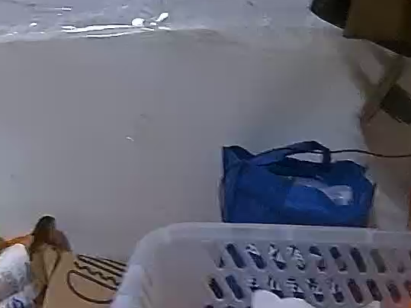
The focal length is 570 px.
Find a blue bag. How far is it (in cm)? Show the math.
Pixel: (298, 190)
Endpoints: (220, 180), (374, 186)
Span in the image = √((374 - 220)² + (186 - 180)²) = 154 px
Actual span ≈ 26.7 cm
Distance = focal length · actual span / span in the image = 570 · 26.7 / 154 = 98.8 cm
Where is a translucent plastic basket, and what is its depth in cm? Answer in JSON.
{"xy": [313, 233], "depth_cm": 43.4}
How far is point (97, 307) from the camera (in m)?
1.015
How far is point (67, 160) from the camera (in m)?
1.002
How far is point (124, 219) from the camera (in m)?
1.058
